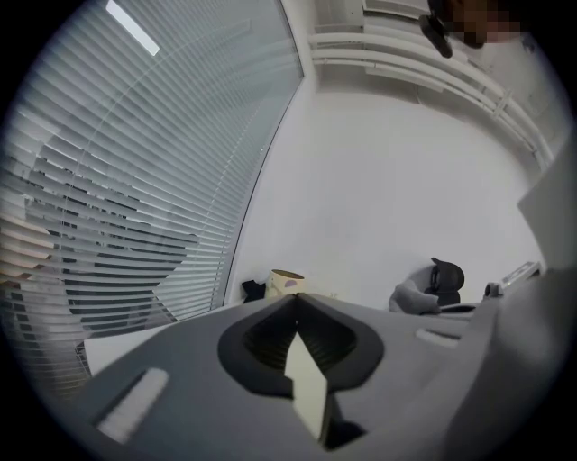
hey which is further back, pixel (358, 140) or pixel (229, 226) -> pixel (358, 140)
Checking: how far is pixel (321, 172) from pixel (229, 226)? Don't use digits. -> sixty-three centimetres
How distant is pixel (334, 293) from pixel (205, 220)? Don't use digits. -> sixty-five centimetres
